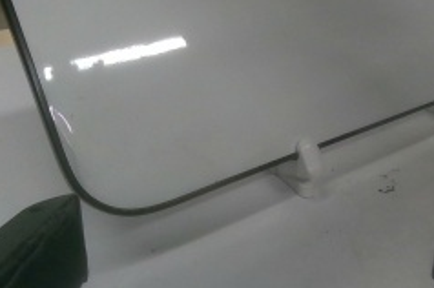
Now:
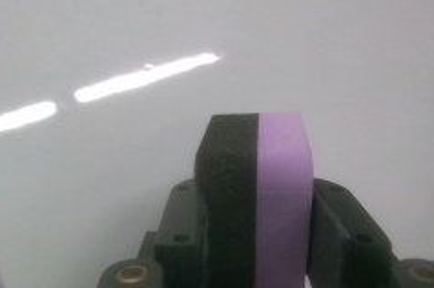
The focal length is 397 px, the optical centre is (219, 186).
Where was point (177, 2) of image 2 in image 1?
out of view
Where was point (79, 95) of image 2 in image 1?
out of view
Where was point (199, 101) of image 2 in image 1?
out of view
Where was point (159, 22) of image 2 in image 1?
out of view
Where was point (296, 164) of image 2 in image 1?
out of view
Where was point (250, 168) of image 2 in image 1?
out of view
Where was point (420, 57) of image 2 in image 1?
out of view
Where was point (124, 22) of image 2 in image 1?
out of view
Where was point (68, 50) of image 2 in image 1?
out of view
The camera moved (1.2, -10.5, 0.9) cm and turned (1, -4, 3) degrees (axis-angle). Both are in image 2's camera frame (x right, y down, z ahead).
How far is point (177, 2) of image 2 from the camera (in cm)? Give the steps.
Match in image 1: out of view, so can't triangulate
Estimated depth ~ 19.3 cm
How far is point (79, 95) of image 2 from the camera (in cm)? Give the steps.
Match in image 1: out of view, so can't triangulate
Estimated depth ~ 17.3 cm
